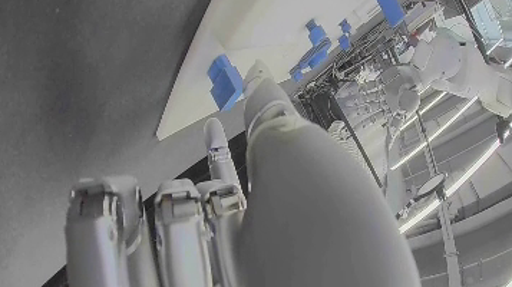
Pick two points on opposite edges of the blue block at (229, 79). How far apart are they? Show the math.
Physical size ≈ 2.0 cm
Edges: (213, 88), (239, 75)
Size in the image = √((239 - 213)² + (88 - 75)²) = 29 px
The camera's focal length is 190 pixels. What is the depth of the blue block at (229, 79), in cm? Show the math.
Depth = focal length · physical size / size in the image = 190 · 2.0 / 29 = 13.1 cm
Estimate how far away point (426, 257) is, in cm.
245.6
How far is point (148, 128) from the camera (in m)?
0.151
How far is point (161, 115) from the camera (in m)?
0.151
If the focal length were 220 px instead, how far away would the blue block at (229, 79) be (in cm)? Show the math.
Depth = focal length · physical size / size in the image = 220 · 2.0 / 29 = 15.2 cm
